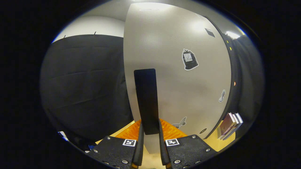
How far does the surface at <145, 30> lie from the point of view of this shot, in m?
Approx. 0.124 m.

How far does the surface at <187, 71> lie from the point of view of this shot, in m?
Approx. 0.151 m.

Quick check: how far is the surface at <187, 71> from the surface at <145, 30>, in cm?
Approx. 13.9 cm.

